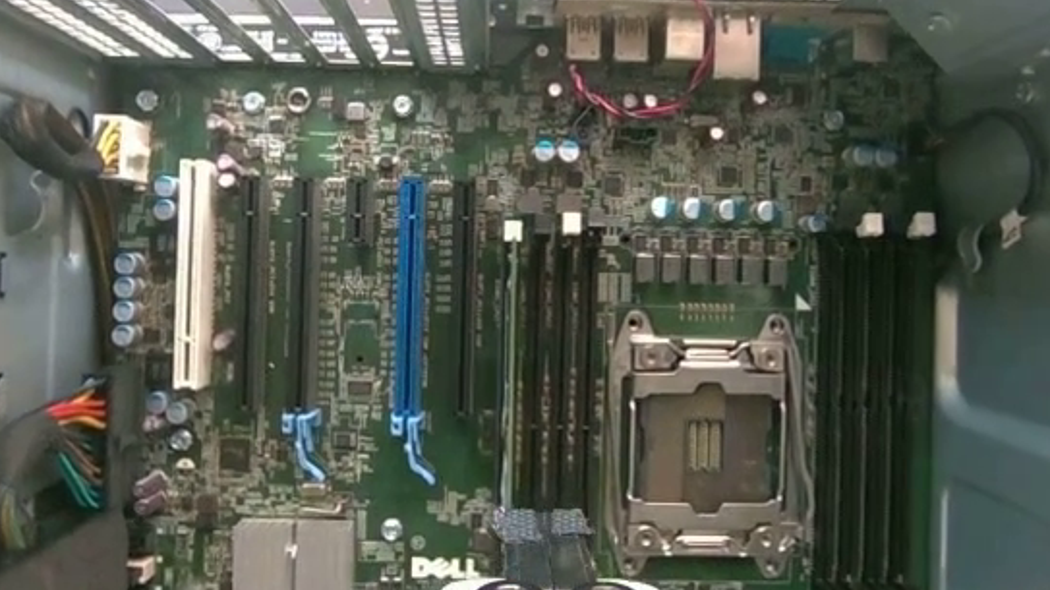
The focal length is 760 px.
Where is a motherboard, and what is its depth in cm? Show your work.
Position in the image: (494, 298)
Opposite edges: (144, 370), (817, 328)
Size in the image = sqrt((817 - 144)^2 + (370 - 328)^2) = 674 px
Real size ≈ 26.5 cm
Distance = focal length * real size / size in the image = 760 * 26.5 / 674 = 29.9 cm
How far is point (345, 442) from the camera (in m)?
0.30
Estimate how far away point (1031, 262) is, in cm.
25.4
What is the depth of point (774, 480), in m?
0.30
